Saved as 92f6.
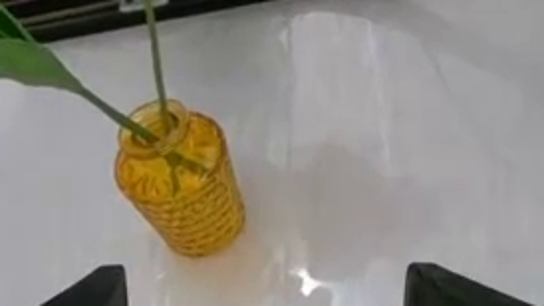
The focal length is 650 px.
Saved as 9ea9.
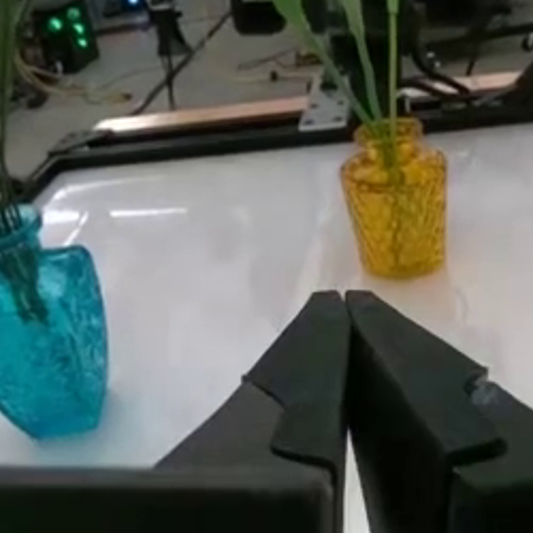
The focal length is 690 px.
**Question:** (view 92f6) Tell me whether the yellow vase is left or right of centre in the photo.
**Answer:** left

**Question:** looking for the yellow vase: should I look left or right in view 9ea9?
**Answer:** right

